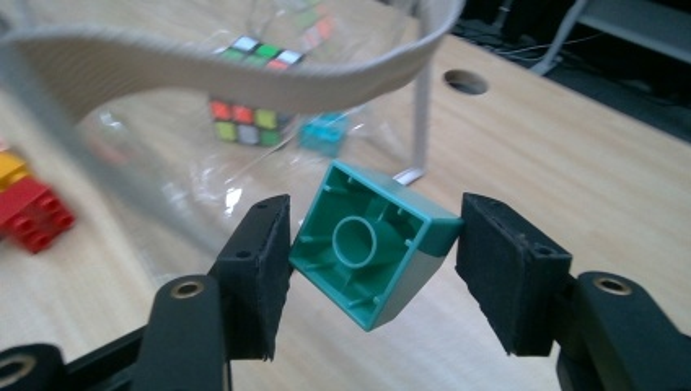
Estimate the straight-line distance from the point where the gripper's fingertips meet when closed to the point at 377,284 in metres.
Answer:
0.030

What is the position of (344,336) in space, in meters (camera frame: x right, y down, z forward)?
(0.000, 0.079, 0.199)

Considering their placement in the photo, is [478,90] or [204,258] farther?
[478,90]

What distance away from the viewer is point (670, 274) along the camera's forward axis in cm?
25.0

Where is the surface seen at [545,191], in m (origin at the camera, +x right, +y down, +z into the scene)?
(0.164, -0.003, 0.290)

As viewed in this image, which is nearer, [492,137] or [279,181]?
[279,181]

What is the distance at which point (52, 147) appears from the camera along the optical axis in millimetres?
265

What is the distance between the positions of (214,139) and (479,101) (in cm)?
26.2

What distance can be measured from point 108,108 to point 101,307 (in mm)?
183

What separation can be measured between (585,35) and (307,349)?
2198 millimetres

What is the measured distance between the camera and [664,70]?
1.720 metres

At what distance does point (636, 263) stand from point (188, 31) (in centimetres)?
47.2

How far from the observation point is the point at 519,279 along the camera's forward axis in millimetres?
68

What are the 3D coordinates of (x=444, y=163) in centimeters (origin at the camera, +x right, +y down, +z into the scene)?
(8.3, -2.7, 29.8)

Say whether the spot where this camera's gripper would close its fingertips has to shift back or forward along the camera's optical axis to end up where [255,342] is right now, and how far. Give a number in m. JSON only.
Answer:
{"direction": "back", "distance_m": 0.043}

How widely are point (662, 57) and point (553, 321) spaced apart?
7.581ft

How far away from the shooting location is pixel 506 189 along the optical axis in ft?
0.939

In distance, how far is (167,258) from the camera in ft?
0.713

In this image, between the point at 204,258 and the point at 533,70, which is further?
the point at 533,70

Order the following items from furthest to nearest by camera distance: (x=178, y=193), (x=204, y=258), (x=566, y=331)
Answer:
1. (x=178, y=193)
2. (x=204, y=258)
3. (x=566, y=331)

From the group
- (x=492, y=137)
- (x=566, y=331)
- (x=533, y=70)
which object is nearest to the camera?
(x=566, y=331)

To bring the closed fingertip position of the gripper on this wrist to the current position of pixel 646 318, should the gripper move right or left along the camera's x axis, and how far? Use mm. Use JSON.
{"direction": "right", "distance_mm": 37}

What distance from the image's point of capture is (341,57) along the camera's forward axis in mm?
395

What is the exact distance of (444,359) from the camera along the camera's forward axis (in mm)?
196

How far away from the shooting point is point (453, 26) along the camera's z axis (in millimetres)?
2029

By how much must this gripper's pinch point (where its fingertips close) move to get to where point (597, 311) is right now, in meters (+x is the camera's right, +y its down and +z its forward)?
(0.030, 0.012, -0.058)

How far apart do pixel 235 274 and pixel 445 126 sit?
11.85 inches
